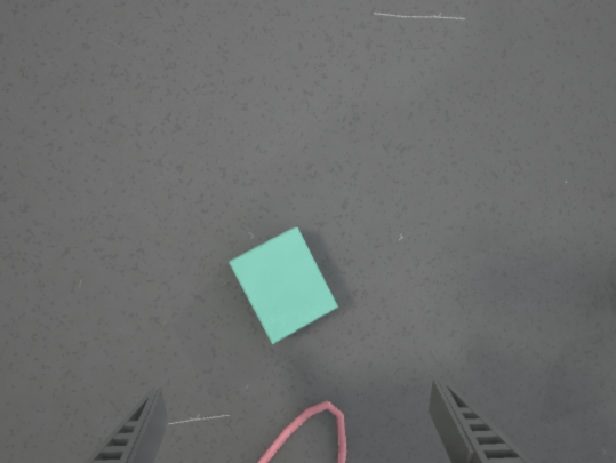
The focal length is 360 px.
- I need the depth offset of pixel (x=436, y=208) relative to the block at (x=284, y=285), please. Use m. Number only.
= 0.034
- I need the depth offset of pixel (x=612, y=297) relative to pixel (x=159, y=145), please. Use m. Number only.
= 0.046
- I need the depth offset of pixel (x=606, y=413) relative to pixel (x=80, y=61), please. Use m. Number only.
= 0.049
- Find the distance between pixel (x=420, y=260) and the camera. Use m. Number only.
= 0.183
